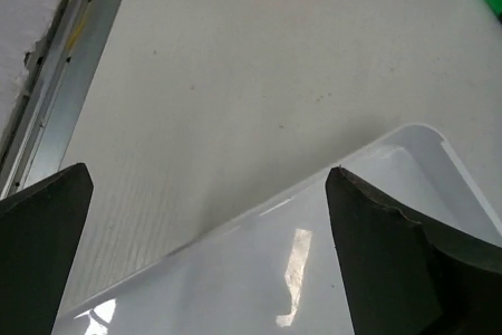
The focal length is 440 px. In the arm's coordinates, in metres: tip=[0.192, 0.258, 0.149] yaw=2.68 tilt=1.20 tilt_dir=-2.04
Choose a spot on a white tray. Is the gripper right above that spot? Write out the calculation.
White tray: pixel (241, 309)
Where the gripper would land: (210, 220)
Gap right in the picture: about 0.020 m
Gap up in the picture: about -0.053 m
Picture right, in the arm's axes = (cos(yaw), sin(yaw)) = (cos(2.68), sin(2.68)) = (-0.895, 0.445)
Picture up, in the arm's axes = (-sin(yaw), cos(yaw)) = (-0.445, -0.895)
Move = gap right * picture right + gap up * picture up = 0.020 * (-0.895, 0.445) + (-0.053) * (-0.445, -0.895) = (0.006, 0.056) m
New position = tip + move = (0.192, 0.258) + (0.006, 0.056) = (0.198, 0.314) m
Length of the move = sqrt(0.006^2 + 0.056^2) = 0.056 m
Lined up (within 0.02 m)? 0.056 >= 0.02, so no
